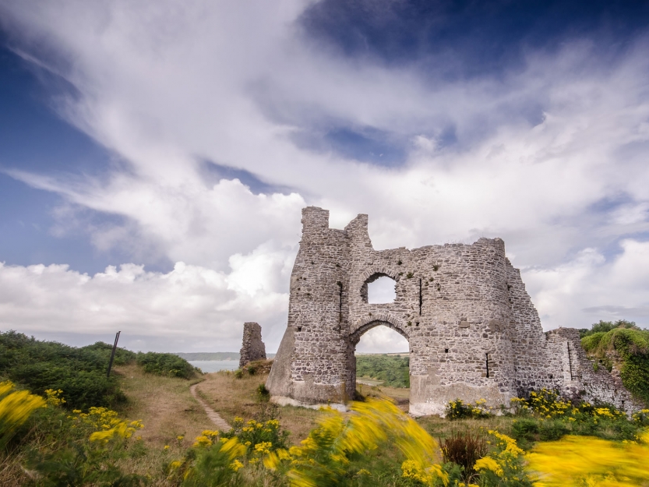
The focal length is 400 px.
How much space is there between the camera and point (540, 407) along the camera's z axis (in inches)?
602

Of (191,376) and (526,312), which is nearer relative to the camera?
(526,312)

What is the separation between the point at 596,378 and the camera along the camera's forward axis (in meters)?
17.8

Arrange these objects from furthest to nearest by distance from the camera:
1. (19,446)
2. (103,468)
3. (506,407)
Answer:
(506,407)
(19,446)
(103,468)

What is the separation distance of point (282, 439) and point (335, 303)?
12.9m

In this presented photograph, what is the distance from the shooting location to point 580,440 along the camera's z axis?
220 centimetres

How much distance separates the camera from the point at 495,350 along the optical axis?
16.3 m

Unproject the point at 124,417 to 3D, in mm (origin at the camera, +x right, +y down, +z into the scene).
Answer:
(-6549, 5746, 13520)

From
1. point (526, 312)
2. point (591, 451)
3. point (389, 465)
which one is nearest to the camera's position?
point (591, 451)

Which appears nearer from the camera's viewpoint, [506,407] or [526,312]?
[506,407]

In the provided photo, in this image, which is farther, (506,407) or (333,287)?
(333,287)

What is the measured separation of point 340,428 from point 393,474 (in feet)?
4.14

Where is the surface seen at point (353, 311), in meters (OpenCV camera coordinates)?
(1.47, 3.41, 19.67)

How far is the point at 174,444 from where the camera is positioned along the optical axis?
10.1 metres

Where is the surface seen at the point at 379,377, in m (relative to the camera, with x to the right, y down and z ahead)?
(6.80, 16.34, 47.75)

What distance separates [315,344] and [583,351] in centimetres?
1280

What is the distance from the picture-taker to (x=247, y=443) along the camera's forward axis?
3.71 metres

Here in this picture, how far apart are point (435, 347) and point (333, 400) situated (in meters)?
5.22

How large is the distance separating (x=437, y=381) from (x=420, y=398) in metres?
1.07

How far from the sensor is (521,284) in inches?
756

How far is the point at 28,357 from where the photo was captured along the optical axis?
17.0m

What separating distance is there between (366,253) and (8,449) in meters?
17.3

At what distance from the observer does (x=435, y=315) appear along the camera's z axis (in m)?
17.6
